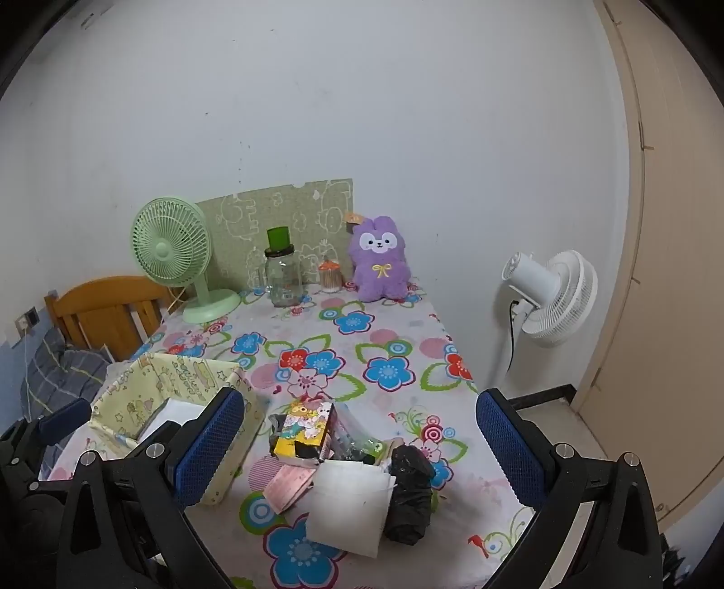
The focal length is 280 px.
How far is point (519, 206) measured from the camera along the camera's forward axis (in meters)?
0.705

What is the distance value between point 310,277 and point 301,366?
381 millimetres

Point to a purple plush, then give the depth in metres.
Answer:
(380,261), 0.641 metres

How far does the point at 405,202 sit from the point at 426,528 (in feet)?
2.318

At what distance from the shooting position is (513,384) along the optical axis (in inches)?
40.89

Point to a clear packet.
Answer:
[357,439]

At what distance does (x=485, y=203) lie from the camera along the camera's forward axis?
703 millimetres

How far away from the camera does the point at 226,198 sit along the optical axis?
66.6 cm

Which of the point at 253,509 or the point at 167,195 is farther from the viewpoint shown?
the point at 167,195

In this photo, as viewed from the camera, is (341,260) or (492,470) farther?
(341,260)

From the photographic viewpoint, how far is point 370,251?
0.647 meters

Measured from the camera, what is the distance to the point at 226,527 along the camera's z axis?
0.672 ft

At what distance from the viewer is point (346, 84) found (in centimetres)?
53.9

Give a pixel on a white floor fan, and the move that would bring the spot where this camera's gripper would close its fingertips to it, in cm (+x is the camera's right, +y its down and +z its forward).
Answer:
[548, 294], offset (50.0, -7.9, 48.9)

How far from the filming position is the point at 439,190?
0.686 m

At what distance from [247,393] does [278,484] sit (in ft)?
0.385

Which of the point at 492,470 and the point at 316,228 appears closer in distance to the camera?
the point at 492,470

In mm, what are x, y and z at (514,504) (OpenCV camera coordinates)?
(164, 205, 209)

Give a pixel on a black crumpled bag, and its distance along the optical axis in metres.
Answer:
(409, 489), 0.225 metres

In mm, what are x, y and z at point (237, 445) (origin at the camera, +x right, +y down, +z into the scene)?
(-144, 158, 279)

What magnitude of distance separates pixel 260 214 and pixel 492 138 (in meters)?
0.684
